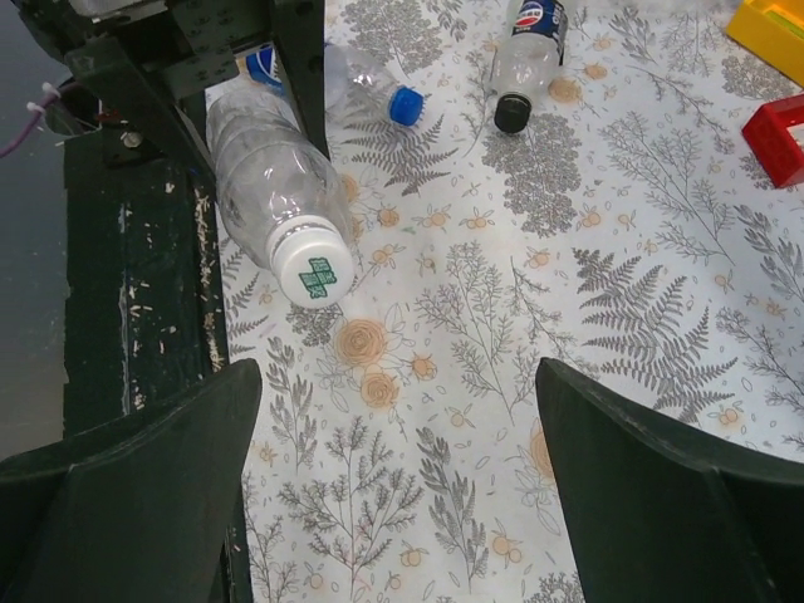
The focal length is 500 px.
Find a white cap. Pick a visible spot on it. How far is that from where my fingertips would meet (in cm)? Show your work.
Where the fingertips would meet: pixel (397, 370), depth ≈ 14.9 cm
White cap: pixel (308, 251), depth ≈ 17.9 cm
Ahead = object depth − fingertip depth = 17.9 − 14.9 = 3.0 cm
Right of the fingertips ≈ -3.3 cm
Down from the fingertips ≈ -3.9 cm
Straight-line distance = √(ahead² + right² + down²) = √(3.0² + (-3.3)² + (-3.9)²) = 5.9 cm
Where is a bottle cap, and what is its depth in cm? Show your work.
Pixel: (511, 113)
Edge pixels: (497, 110), (528, 117)
Apparent size = √((528 − 497)² + (117 − 110)²) = 32 px
Actual size ≈ 2.8 cm
Distance from the camera = focal length × actual size ÷ apparent size = 500 × 2.8 ÷ 32 = 43.8 cm
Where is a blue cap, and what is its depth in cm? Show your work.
Pixel: (406, 103)
Edge pixels: (398, 122), (414, 90)
Apparent size = √((414 − 398)² + (122 − 90)²) = 36 px
Actual size ≈ 2.9 cm
Distance from the camera = focal length × actual size ÷ apparent size = 500 × 2.9 ÷ 36 = 40.3 cm
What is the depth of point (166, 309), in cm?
42.9
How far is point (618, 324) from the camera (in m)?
0.38
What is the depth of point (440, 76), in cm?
49.0
